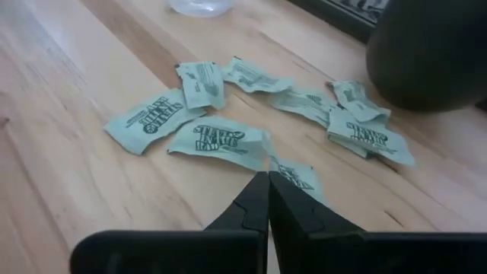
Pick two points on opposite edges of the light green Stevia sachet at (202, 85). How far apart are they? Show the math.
True size ≈ 3.1 cm
Opposite edges: (182, 87), (223, 84)
Size in pixels = √((223 - 182)² + (87 - 84)²) = 41 px
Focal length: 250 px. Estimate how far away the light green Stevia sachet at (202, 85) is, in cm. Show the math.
Distance from the camera = focal length · true size / size in pixels = 250 · 3.1 / 41 = 18.9 cm
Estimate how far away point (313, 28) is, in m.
0.29
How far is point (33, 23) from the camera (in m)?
0.21
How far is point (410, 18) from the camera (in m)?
0.17
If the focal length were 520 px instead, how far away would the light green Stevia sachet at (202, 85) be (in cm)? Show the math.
Distance from the camera = focal length · true size / size in pixels = 520 · 3.1 / 41 = 39.3 cm
